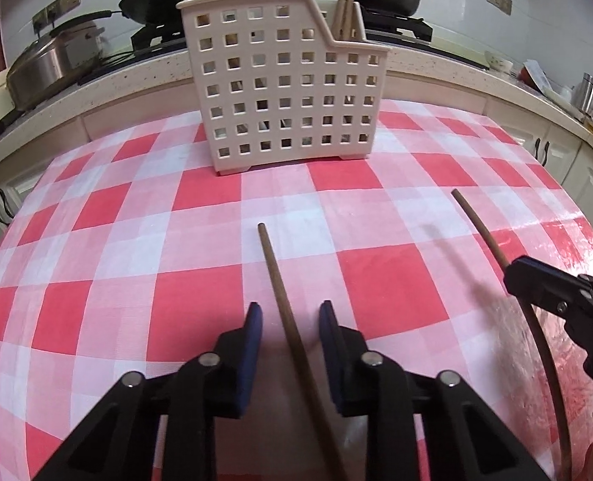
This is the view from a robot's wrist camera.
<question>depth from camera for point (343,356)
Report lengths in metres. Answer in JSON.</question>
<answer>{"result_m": 0.081}</answer>
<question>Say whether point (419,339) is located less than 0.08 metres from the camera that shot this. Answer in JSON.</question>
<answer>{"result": false}</answer>
